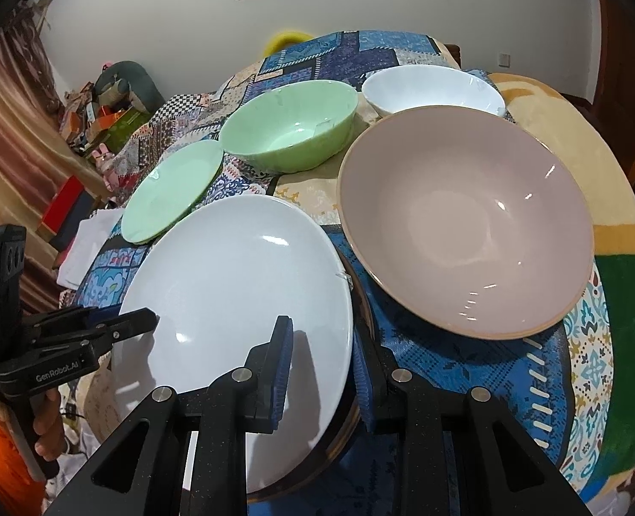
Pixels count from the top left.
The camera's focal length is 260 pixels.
Comparing how far point (x=471, y=281) and point (x=375, y=396) are from the camera, the farther is point (x=471, y=281).
From where the picture was taken, point (x=499, y=222) is about 15 centimetres away.
Between point (x=267, y=442) and point (x=388, y=226), the object deeper in the scene is point (x=388, y=226).
Measured in 3D, the distance from point (x=434, y=342) to point (x=499, y=222) is 10 centimetres.
In this image, the depth of point (x=406, y=145) is roughly 16 centimetres.
